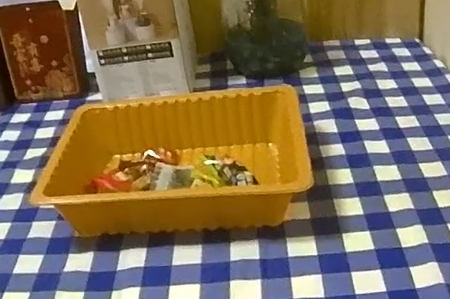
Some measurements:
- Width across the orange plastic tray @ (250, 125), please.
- 278 millimeters
